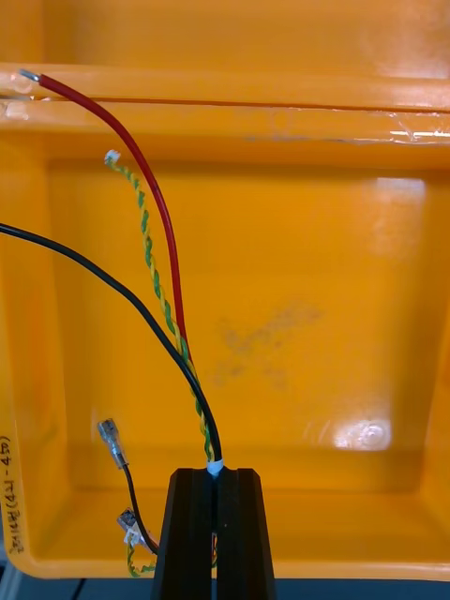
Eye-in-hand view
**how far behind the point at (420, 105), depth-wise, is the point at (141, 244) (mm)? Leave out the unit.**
77

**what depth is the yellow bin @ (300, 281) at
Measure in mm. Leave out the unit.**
280

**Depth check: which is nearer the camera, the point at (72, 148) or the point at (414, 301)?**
point at (72, 148)

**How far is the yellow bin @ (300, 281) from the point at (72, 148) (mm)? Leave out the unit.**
180

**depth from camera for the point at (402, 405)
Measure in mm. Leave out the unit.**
306

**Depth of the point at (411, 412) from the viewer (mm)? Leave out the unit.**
308

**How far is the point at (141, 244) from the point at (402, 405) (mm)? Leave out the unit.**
249

